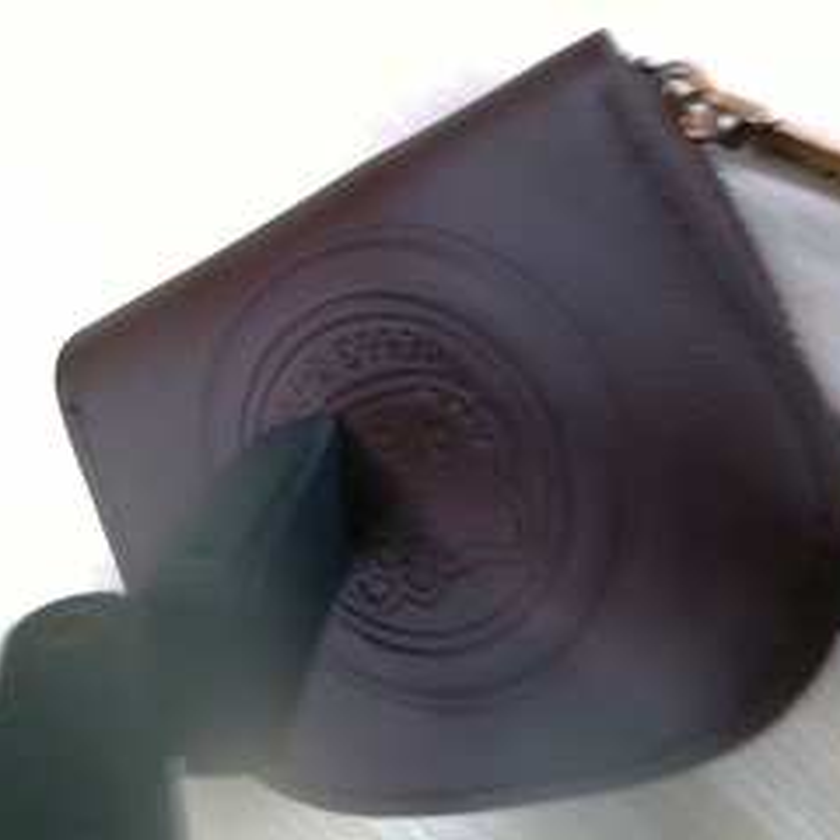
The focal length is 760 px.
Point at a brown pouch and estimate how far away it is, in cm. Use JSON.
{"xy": [505, 299], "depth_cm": 8.8}
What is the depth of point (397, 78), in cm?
11.3
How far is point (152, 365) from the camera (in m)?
0.110
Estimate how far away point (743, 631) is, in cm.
8.8
